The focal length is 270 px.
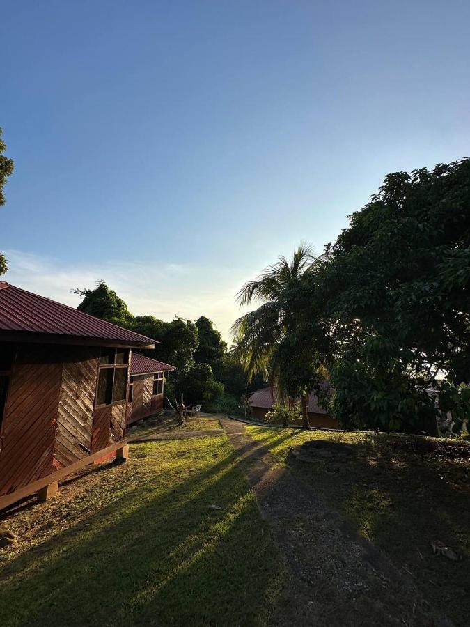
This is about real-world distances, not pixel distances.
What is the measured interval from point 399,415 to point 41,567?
230 inches

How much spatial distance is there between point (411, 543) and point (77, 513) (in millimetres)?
6119

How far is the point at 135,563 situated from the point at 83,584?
0.66 meters

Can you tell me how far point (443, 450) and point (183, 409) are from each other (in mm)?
11753

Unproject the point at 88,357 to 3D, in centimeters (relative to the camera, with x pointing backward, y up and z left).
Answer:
(-713, -115, 389)

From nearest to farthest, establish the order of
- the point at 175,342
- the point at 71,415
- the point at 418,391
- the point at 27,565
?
1. the point at 27,565
2. the point at 418,391
3. the point at 71,415
4. the point at 175,342

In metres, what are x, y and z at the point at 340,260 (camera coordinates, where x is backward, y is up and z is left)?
(-7.29, 1.42, -2.84)

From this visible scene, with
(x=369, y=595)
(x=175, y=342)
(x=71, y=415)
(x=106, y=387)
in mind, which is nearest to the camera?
(x=369, y=595)

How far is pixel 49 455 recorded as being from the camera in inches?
233

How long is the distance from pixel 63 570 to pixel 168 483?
3.04m

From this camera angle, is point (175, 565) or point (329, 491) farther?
point (329, 491)

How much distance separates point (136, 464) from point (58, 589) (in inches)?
200

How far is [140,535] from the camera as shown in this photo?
455cm

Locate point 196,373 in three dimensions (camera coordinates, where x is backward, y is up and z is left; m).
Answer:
(-23.14, -5.17, 3.29)

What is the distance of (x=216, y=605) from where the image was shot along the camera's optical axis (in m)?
3.19

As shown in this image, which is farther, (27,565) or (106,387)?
(106,387)

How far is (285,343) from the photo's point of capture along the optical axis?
859 centimetres

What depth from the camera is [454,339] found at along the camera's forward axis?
242 inches

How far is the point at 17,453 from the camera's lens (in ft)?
17.2

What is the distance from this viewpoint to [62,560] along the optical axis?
4023mm

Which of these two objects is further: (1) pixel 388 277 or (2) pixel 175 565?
(1) pixel 388 277

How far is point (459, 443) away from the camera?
965cm

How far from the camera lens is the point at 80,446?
22.4ft
